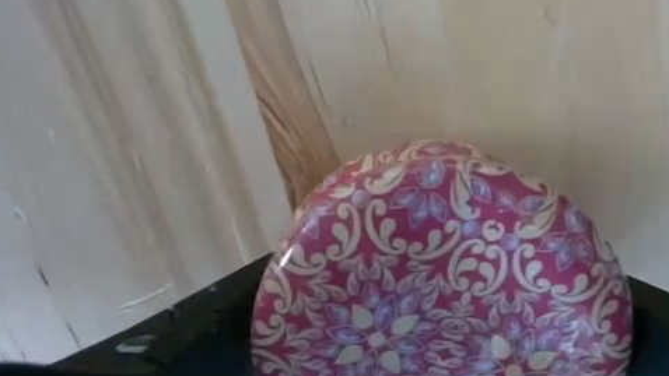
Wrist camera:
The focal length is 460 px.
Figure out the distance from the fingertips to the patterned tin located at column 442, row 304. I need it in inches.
1.4 inches
